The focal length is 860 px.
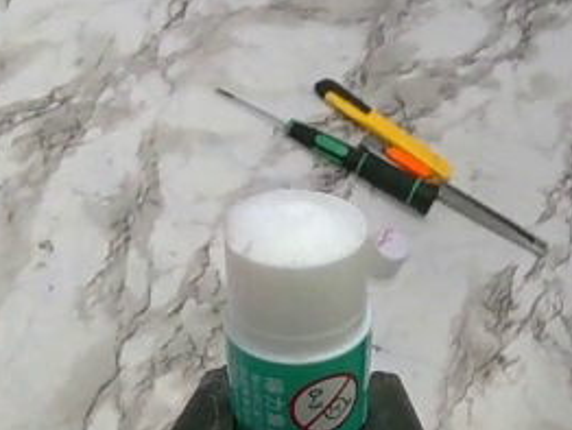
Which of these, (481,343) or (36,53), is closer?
(481,343)

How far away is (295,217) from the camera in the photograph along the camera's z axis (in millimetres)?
103

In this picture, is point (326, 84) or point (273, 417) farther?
point (326, 84)

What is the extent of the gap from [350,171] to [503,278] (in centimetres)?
11.1

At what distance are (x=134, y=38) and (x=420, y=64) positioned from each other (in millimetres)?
190

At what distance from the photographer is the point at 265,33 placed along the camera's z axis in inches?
22.51

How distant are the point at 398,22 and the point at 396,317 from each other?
0.240 meters

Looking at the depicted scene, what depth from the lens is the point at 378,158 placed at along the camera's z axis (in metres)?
0.513

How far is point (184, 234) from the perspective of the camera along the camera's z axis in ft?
1.535

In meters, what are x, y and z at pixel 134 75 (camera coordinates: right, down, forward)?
(-0.089, -0.082, 0.527)

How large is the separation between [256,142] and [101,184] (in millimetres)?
96

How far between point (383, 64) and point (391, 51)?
1.6 cm

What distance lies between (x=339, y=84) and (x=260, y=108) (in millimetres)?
54

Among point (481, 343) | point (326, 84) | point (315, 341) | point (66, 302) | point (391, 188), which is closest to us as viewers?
point (315, 341)

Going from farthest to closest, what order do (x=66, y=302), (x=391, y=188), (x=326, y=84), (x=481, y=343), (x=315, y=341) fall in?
1. (x=326, y=84)
2. (x=391, y=188)
3. (x=481, y=343)
4. (x=66, y=302)
5. (x=315, y=341)

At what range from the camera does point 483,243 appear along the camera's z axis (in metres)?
0.510

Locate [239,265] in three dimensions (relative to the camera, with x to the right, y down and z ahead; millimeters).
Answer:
(-5, 6, 102)

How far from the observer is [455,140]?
554mm

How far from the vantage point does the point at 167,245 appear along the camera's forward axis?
462mm

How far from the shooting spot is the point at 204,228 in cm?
47.3

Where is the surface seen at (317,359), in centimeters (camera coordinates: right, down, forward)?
(0.4, 1.8, 10.5)

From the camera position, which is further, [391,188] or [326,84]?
[326,84]

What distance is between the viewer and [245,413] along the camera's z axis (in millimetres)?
113
